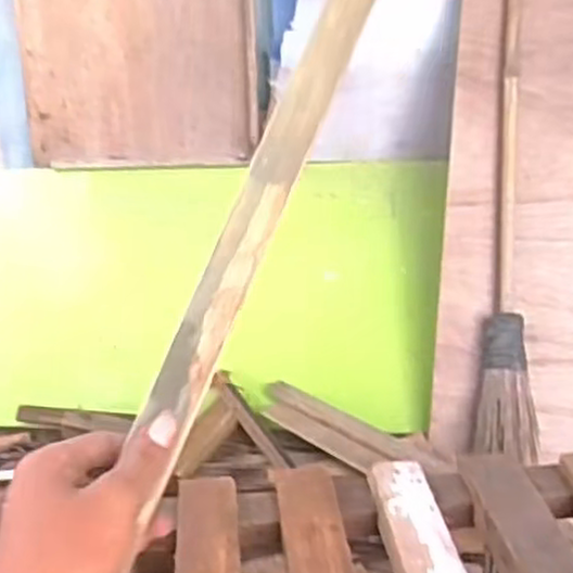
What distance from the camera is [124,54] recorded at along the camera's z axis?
1.707 m

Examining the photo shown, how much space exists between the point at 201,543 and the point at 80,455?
387mm

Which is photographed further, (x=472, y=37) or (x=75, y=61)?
(x=75, y=61)

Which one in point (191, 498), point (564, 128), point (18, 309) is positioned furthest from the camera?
point (18, 309)

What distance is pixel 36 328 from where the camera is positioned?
1.636 meters

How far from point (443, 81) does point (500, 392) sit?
2.088 feet

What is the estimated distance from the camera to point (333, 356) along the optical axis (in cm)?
169.1

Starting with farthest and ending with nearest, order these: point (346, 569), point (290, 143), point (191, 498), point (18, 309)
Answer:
point (18, 309) → point (191, 498) → point (346, 569) → point (290, 143)

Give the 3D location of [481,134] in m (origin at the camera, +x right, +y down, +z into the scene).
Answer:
(0.361, -0.283, 1.525)

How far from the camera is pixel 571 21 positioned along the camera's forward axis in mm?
1522

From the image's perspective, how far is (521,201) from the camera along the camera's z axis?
1.509 meters

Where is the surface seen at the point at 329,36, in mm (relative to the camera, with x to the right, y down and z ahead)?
(25, -146, 477)

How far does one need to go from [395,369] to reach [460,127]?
0.491m

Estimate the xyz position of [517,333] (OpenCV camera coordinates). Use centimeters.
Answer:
(40.5, 8.4, 143.3)

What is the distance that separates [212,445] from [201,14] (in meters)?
0.872

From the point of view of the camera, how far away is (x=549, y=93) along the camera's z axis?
1.499m

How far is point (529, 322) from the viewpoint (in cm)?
149.8

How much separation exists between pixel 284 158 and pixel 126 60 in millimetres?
1358

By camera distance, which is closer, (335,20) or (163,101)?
(335,20)

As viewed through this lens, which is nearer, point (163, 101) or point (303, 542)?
point (303, 542)

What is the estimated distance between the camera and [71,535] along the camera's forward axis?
1.124ft

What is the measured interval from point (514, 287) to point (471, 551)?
70.5cm

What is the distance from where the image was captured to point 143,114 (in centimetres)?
174.7
